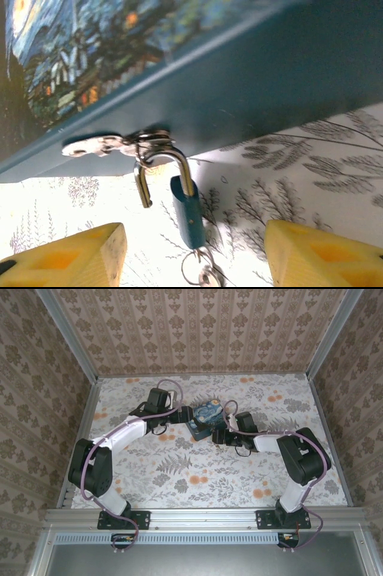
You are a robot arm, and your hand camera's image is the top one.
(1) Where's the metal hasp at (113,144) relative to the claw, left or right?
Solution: left
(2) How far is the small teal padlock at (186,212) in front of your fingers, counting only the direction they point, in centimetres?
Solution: about 0.6 cm
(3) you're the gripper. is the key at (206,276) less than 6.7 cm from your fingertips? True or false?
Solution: true
